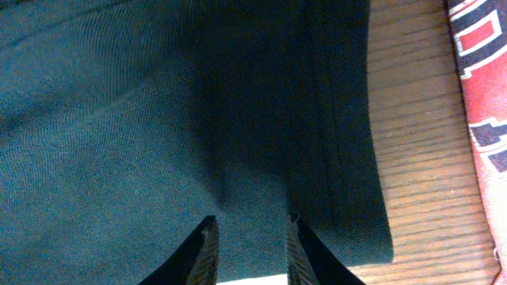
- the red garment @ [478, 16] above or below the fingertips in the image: above
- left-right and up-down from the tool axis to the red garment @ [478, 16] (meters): right 0.071, up 0.074
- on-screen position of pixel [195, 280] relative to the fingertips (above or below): below
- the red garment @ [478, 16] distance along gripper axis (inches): 0.7
